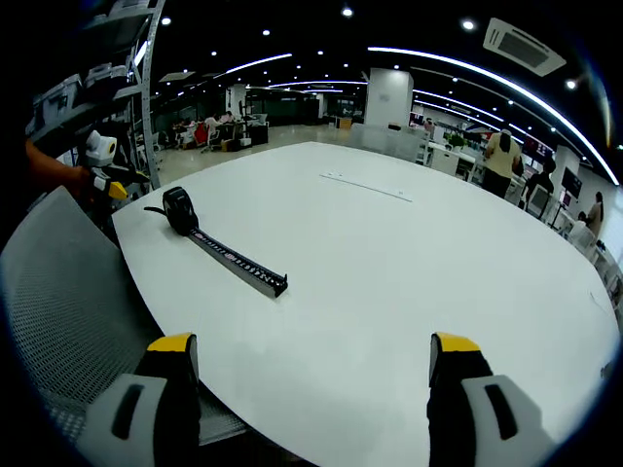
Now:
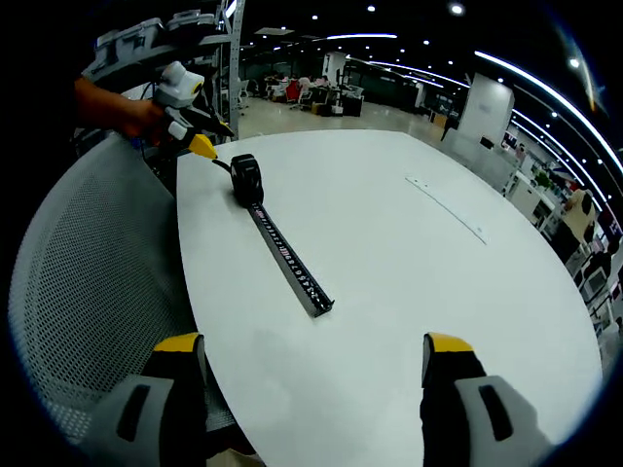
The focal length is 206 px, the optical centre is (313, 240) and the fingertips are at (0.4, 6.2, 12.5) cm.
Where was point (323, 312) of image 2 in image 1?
[281, 290]
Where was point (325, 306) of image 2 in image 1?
[281, 284]
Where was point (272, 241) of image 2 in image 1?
[216, 253]
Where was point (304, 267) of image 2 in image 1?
[250, 261]
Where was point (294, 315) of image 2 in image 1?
[256, 303]
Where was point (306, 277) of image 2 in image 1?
[255, 268]
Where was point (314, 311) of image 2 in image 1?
[274, 293]
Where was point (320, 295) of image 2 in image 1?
[273, 276]
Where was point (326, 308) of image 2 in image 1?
[282, 285]
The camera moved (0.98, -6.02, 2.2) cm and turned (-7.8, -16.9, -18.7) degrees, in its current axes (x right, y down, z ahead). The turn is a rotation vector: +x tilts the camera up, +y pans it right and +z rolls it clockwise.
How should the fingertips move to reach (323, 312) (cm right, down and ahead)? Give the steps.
Match in image 1: (281, 290)
Lens distortion: small
Without the rotation = (281, 290) rotated by (7.8, 16.9, 18.7) degrees = (332, 258)
Shift in y = 258 - 312 = -54 px
Pixels from centre = 258 - 240 = 18 px
Depth = (focal length × move down - pixels from centre × move ahead) / shift = (206 × (-6.02) - 18 × 2.2) / (-54) = (-1240.12 - 39.6) / (-54) = -1279.72 / (-54) = 23.7 cm
Right of the camera ≈ 1.1 cm
Down from the camera ≈ 8.6 cm
Offset = (right, down, depth) - fingertips = (1.1, 8.6, 23.7) - (0.4, 6.2, 12.5) = (0.7, 2.4, 11.2) cm
Would closing now pinch that exact spot? no
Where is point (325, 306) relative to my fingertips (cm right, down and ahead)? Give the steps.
Match in image 1: (281, 284)
Lens distortion: small
Without the rotation = (281, 284) rotated by (7.8, 16.9, 18.7) degrees = (334, 253)
Shift in y = 253 - 306 = -53 px
Pixels from centre = 253 - 240 = 13 px
Depth = (focal length × move down - pixels from centre × move ahead) / shift = (206 × (-6.02) - 13 × 2.2) / (-53) = (-1240.12 - 28.6) / (-53) = -1268.72 / (-53) = 23.9 cm
Right of the camera ≈ 1.4 cm
Down from the camera ≈ 8.0 cm
Offset = (right, down, depth) - fingertips = (1.4, 8.0, 23.9) - (0.4, 6.2, 12.5) = (1.0, 1.8, 11.4) cm
Would closing now pinch that exact spot? no
